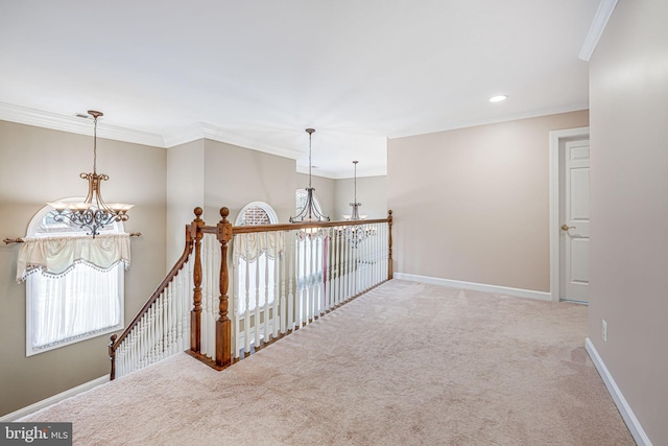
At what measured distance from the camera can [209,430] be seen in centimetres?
140

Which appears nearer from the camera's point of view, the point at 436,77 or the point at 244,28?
the point at 244,28

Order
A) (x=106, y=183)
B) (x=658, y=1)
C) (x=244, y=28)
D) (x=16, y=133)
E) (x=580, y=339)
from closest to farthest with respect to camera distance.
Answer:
(x=658, y=1) → (x=244, y=28) → (x=580, y=339) → (x=16, y=133) → (x=106, y=183)

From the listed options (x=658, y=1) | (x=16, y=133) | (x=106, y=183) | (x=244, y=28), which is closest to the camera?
(x=658, y=1)

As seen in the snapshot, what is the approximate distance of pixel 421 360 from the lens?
81.6 inches

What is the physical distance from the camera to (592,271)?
79.8 inches

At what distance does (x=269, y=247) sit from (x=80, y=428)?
149 cm

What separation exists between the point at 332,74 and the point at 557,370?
2882 mm

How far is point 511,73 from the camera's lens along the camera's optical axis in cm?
257

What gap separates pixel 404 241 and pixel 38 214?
16.0ft

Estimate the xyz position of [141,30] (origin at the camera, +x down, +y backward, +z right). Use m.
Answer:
(-1.33, -1.98, -1.34)

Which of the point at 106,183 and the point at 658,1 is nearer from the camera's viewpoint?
the point at 658,1

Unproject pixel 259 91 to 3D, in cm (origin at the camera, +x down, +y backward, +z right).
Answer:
(-137, -297, -78)

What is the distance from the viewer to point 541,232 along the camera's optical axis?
3.44 meters

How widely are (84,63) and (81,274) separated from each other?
9.78 ft

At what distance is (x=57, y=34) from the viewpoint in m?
2.02

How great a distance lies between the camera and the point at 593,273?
200cm

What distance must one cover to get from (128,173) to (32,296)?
1961 mm

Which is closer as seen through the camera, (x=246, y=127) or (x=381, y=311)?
(x=381, y=311)

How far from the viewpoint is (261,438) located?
4.46ft

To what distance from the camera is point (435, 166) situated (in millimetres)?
4117

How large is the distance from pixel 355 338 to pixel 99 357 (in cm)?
409

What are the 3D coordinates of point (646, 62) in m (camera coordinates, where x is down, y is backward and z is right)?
(-0.73, -1.29, 1.42)
